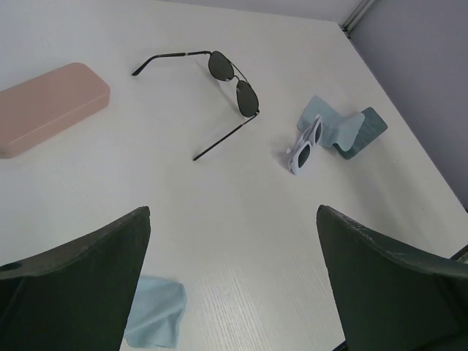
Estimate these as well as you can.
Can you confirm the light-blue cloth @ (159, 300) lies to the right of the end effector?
no
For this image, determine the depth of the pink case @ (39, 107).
around 13.5 inches
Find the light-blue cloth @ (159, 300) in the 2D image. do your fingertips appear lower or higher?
higher
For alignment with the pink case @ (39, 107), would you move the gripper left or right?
left
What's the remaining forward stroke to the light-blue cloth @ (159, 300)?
around 0.7 inches
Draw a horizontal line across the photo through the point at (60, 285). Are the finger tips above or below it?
above
